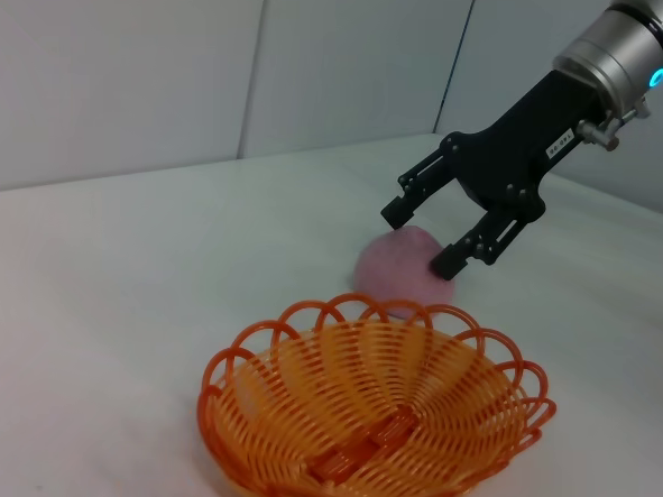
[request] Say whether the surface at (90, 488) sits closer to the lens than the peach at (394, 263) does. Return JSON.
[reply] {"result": true}
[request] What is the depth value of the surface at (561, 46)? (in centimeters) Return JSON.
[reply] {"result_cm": 81.0}
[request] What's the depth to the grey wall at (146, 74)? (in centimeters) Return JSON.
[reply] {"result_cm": 52.5}
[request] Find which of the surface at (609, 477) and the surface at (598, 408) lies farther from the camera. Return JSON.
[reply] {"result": "surface at (598, 408)"}
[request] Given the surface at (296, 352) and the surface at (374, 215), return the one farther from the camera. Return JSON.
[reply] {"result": "surface at (374, 215)"}
